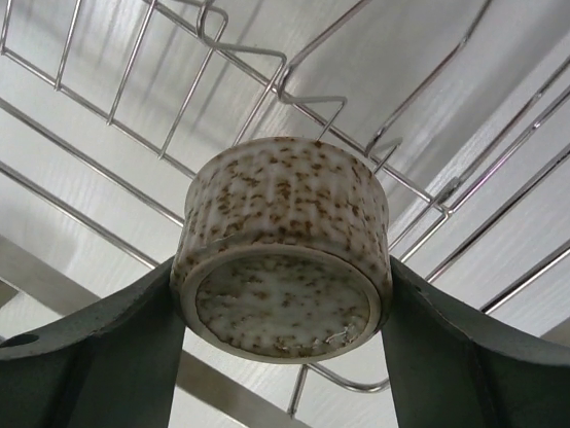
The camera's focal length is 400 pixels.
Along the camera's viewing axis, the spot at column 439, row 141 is 195mm out.
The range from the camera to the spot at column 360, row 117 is 198mm.
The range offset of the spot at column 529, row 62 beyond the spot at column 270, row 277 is 60mm.
